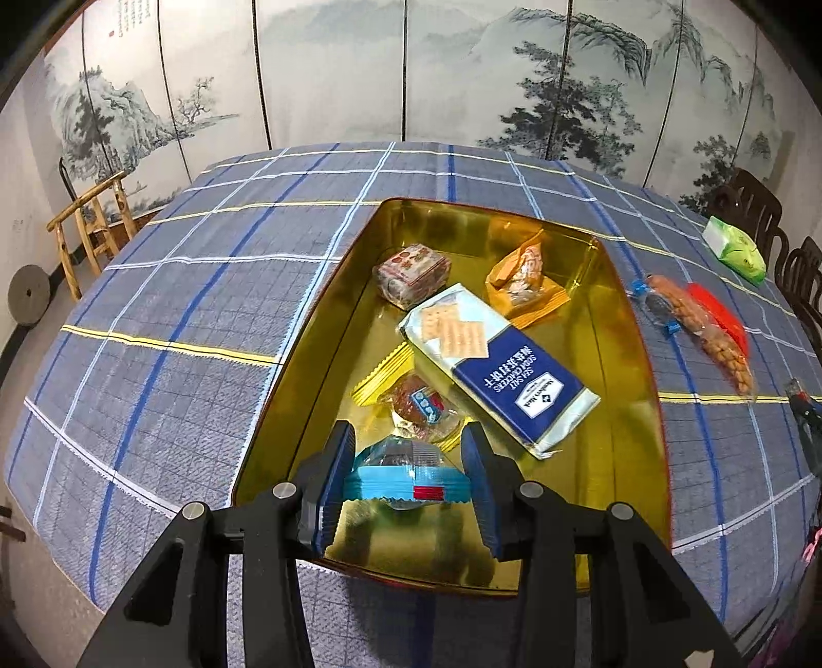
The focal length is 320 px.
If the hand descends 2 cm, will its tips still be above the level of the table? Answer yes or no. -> yes
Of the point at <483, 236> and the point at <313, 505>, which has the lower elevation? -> point at <483, 236>
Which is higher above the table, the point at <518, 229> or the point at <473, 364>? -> point at <518, 229>
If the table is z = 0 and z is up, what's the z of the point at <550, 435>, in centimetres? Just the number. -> 1.7
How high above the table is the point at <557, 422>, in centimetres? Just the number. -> 1.7
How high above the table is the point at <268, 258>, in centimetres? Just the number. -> 0.0
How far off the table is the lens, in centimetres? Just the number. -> 15.5
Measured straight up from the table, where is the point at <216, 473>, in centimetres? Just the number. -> 0.0
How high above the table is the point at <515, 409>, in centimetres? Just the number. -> 1.7
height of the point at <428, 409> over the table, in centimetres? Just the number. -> 2.3
